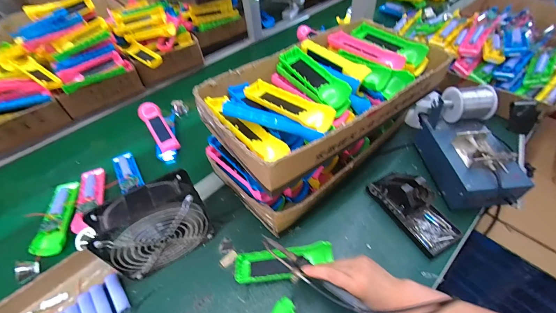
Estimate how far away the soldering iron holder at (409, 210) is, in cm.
47.2
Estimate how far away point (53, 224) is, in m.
0.512
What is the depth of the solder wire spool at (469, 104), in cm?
52.1
